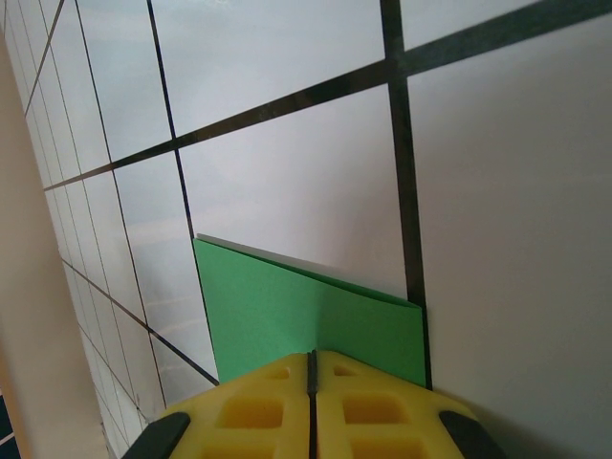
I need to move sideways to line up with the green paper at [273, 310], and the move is 1.2cm left.
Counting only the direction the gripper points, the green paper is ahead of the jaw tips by 1.9cm.
